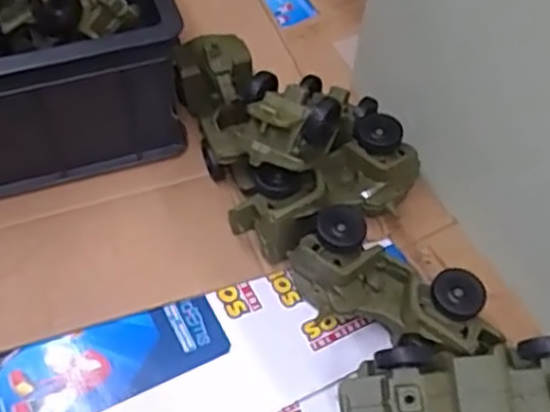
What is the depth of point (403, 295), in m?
0.575
